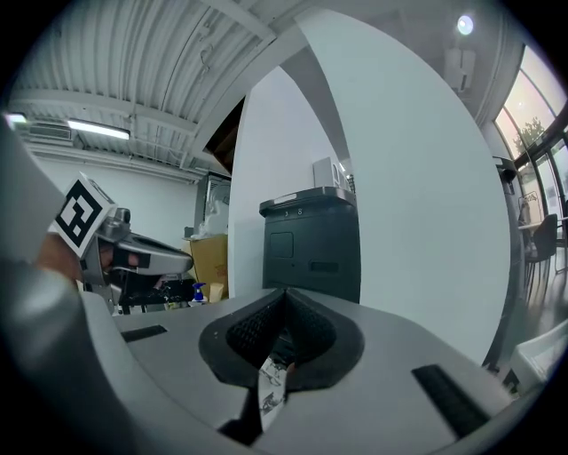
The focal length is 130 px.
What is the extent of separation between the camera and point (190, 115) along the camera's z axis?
1.454 meters

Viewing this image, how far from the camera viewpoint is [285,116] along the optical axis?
1.410 metres

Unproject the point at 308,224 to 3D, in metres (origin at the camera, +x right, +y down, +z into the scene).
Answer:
(0.104, 0.000, 0.599)

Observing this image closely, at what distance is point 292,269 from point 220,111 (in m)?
1.986

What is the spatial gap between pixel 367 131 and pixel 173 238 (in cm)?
383.0

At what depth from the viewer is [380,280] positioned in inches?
5.76

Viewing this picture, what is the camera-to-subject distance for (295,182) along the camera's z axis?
142.3 cm

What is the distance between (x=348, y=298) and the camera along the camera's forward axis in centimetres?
48.0

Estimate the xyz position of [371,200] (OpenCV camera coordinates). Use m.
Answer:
(0.117, -0.033, 0.163)

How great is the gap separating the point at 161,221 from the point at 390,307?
153.23 inches

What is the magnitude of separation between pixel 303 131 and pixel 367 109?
1964 millimetres

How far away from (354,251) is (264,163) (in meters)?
0.987

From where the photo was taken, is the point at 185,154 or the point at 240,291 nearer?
the point at 240,291

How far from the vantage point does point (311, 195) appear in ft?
1.768

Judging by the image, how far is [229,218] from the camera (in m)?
0.911

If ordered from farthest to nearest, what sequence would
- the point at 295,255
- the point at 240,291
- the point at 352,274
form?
the point at 240,291, the point at 295,255, the point at 352,274

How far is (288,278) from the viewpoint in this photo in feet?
2.055

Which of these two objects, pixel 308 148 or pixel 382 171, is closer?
pixel 382 171

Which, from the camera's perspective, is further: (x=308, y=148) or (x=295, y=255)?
(x=308, y=148)

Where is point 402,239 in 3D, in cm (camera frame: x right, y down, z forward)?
(14.4, 1.9, 13.4)

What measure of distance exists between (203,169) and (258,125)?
233.9cm

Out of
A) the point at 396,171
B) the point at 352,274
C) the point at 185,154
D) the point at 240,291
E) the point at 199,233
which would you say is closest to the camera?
the point at 396,171

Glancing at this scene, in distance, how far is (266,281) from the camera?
0.726 meters
